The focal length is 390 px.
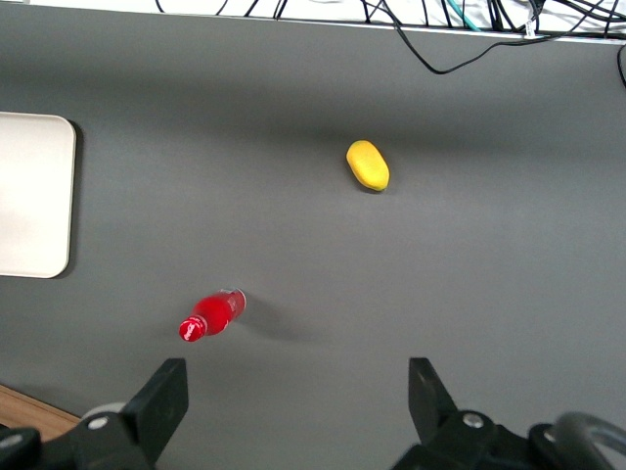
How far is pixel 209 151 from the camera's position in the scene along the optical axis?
64.0 cm

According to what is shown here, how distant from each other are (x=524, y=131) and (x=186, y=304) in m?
0.619

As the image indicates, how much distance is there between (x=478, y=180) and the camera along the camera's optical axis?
2.065ft

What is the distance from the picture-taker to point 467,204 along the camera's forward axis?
63.0 centimetres

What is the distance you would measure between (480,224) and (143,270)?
22.06 inches

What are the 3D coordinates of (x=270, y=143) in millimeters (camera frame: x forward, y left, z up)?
(637, 80, 146)

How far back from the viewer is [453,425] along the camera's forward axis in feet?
0.330

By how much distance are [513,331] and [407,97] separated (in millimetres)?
419

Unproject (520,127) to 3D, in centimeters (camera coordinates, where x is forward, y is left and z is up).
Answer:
(62.6, -32.4, 16.7)

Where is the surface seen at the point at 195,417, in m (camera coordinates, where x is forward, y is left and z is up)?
(0.664, 0.211, -0.316)

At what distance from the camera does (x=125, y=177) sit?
649mm

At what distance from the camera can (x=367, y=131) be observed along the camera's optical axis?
2.083 ft

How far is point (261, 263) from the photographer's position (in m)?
0.642

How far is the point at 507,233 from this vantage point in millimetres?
629

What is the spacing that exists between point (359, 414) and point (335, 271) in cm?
24.4

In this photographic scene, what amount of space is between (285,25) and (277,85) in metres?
0.095

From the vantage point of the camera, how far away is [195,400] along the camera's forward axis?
2.167ft

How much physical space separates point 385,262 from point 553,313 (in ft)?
0.931
